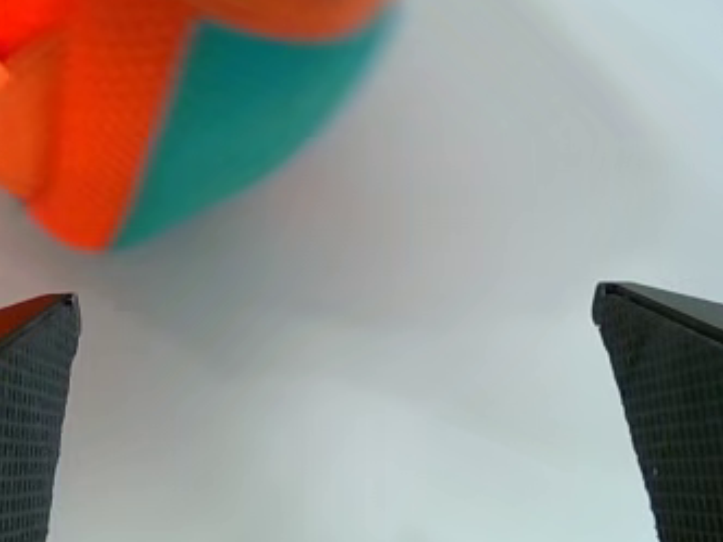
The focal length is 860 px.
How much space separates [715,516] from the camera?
83mm

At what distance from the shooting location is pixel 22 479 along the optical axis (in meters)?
0.080

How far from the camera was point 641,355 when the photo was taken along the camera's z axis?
0.327 feet

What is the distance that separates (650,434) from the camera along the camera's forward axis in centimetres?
9.7

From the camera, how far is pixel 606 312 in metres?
0.108

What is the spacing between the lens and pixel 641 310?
0.098 meters
